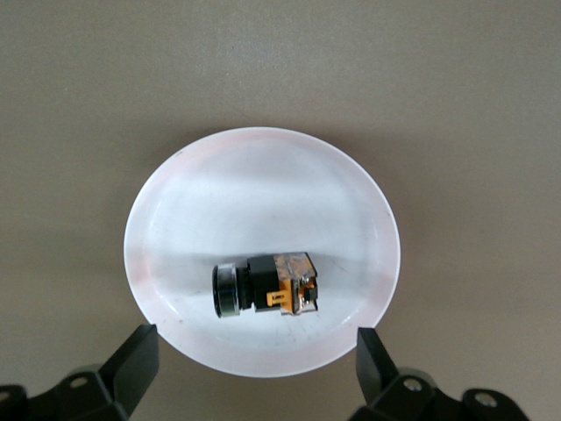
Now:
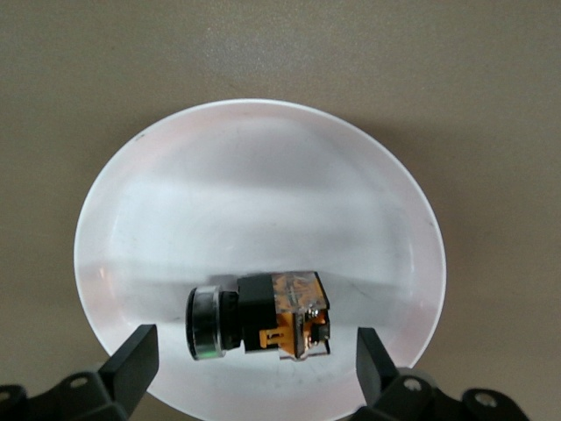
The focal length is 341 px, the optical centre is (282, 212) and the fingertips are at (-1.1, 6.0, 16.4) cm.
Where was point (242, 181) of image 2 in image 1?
[250, 185]
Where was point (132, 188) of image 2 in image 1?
[167, 191]
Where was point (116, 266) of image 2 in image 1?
[152, 251]
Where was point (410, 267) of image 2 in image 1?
[375, 248]
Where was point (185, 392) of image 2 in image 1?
[207, 350]
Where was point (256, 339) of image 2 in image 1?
[264, 300]
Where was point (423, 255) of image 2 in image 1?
[384, 238]
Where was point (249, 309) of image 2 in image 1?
[258, 277]
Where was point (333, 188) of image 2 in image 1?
[318, 189]
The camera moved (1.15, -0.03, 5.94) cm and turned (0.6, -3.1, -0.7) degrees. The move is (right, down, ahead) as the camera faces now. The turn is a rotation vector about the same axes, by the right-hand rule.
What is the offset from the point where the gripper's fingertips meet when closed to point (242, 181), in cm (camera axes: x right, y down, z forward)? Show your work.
Match in image 1: (250, 185)
Lens distortion: small
With the camera's turn undone = (250, 185) rotated by (-0.6, 3.1, 0.7) degrees = (269, 188)
Shift in x = 269 − 242 = 27 px
Pixels from centre = 269 − 282 = -13 px
Depth = (focal length × move right − pixels from centre × move ahead) ÷ shift = (341 × 1.15 − (-13) × 5.94) ÷ 27 = (392.15 − (-77.22)) ÷ 27 = 469.37 ÷ 27 = 17.4 cm
Right of the camera = (x − centre x) × depth ÷ focal length = (242 − 282) × 17.4 ÷ 341 = -2.0 cm
Down from the camera = (y − centre y) × depth ÷ focal length = (181 − 212) × 17.4 ÷ 341 = -1.6 cm
From the fingertips = (right, down, depth) − fingertips = (-2.0, -1.6, 17.4) − (-1.1, 6.0, 16.4) = (-0.9, -7.6, 1.0) cm
Is that point where the fingertips would close? no
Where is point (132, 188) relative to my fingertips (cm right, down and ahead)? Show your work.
Match in image 1: (167, 191)
Lens distortion: small
With the camera's turn undone = (167, 191) rotated by (-0.6, 3.1, 0.7) degrees = (187, 194)
Shift in x = 187 − 132 = 55 px
Pixels from centre = 187 − 282 = -95 px
Depth = (focal length × move right − pixels from centre × move ahead) ÷ shift = (341 × 1.15 − (-95) × 5.94) ÷ 55 = (392.15 − (-564.3)) ÷ 55 = 956.45 ÷ 55 = 17.4 cm
Right of the camera = (x − centre x) × depth ÷ focal length = (132 − 282) × 17.4 ÷ 341 = -7.7 cm
Down from the camera = (y − centre y) × depth ÷ focal length = (188 − 212) × 17.4 ÷ 341 = -1.2 cm
From the fingertips = (right, down, depth) − fingertips = (-7.7, -1.2, 17.4) − (-1.1, 6.0, 16.4) = (-6.6, -7.2, 1.0) cm
Is that point where the fingertips would close? no
